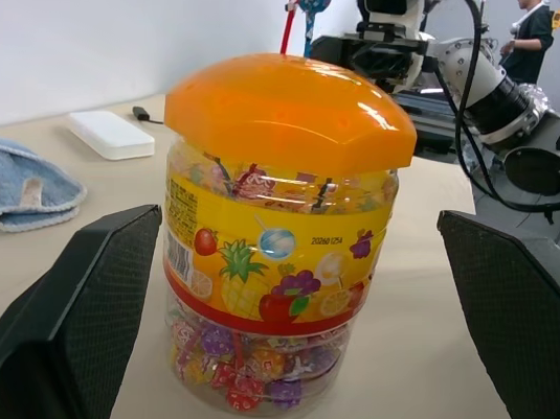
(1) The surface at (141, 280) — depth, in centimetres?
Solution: 8.9 cm
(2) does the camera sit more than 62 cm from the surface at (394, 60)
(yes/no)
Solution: no
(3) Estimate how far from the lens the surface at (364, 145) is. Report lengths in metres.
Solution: 0.180 m
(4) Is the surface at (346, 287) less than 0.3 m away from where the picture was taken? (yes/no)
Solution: yes
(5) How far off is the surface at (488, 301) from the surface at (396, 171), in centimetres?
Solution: 13.6 cm
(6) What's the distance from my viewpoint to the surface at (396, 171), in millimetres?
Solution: 212 mm
